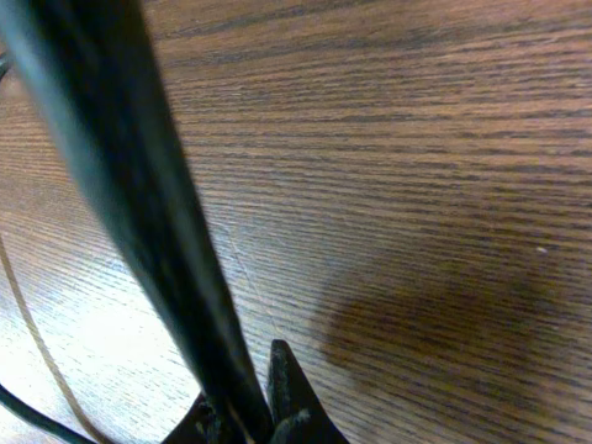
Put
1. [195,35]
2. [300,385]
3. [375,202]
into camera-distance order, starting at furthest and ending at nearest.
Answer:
[195,35], [375,202], [300,385]

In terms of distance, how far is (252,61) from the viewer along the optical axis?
105 mm

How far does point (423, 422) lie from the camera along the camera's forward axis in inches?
3.60

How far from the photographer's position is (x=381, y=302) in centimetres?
9.4

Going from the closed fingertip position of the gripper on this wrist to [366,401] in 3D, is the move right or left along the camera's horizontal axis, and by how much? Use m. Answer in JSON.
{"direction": "right", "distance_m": 0.026}

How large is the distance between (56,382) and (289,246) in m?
0.15

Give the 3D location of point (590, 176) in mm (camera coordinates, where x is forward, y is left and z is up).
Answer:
(72, -50, 8)

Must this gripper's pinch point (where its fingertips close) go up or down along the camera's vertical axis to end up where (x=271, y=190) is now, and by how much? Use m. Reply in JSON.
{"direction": "up", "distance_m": 0.043}

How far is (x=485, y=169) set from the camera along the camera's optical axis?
0.263ft

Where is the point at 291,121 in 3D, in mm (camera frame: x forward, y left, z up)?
(101, 1, 25)

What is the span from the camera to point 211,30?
0.364 feet

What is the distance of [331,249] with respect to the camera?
0.324 feet

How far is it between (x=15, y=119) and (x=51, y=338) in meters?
0.10

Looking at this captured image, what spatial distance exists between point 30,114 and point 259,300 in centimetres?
14.2

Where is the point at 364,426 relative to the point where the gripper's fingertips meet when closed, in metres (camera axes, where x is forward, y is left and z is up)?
(0.005, -0.025, -0.015)

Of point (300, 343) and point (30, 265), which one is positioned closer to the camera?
point (300, 343)

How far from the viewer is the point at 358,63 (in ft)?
0.30

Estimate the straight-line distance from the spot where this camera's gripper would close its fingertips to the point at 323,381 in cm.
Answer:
2.0

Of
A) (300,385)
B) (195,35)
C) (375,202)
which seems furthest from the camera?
(195,35)

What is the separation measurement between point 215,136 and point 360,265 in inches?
2.17

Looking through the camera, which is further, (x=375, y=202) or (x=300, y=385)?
(x=375, y=202)

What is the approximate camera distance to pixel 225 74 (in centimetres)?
11.0

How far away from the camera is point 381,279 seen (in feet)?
0.30

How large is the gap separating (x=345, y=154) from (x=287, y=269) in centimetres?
3.3

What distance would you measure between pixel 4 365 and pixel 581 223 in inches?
10.55

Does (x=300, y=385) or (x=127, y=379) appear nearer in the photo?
(x=300, y=385)

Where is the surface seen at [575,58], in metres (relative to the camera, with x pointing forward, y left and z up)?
(0.072, -0.047, 0.028)
